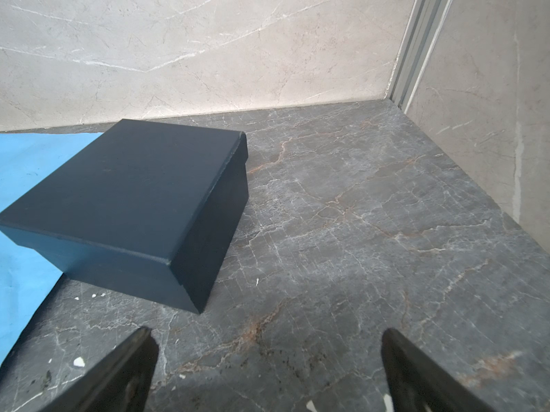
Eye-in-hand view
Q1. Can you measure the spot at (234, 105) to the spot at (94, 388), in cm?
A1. Around 40.9 centimeters.

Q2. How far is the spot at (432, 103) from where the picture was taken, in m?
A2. Around 0.393 meters.

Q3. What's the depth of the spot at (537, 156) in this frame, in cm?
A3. Around 27.2 centimeters.

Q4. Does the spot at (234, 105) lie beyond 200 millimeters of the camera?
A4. Yes.

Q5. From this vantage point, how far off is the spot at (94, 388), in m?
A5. Around 0.064 meters.

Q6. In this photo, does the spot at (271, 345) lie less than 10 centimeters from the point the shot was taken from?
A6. No.

